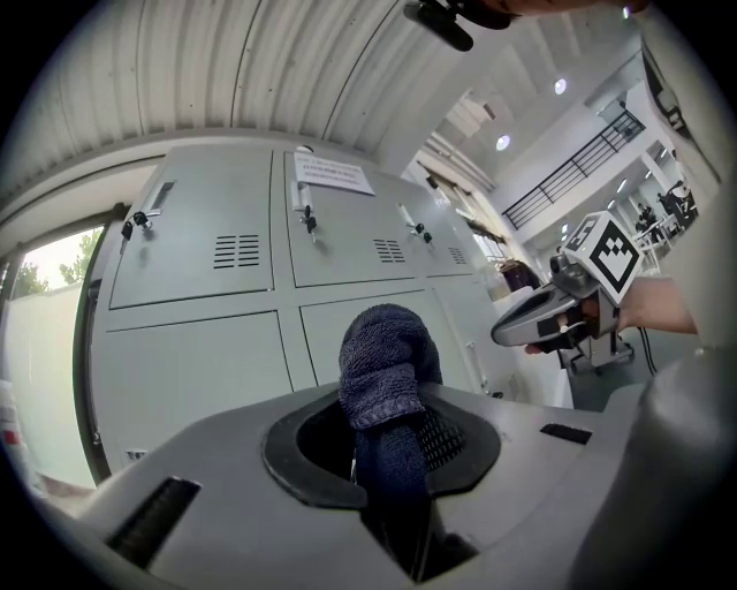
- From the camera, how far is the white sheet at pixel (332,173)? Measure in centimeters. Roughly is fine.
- 42 cm
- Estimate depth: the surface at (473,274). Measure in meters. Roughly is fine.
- 0.54 m
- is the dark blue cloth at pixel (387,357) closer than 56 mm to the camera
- no
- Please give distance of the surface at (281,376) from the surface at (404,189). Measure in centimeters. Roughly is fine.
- 67 cm
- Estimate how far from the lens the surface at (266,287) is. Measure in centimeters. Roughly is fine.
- 23 cm
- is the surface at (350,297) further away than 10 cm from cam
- yes
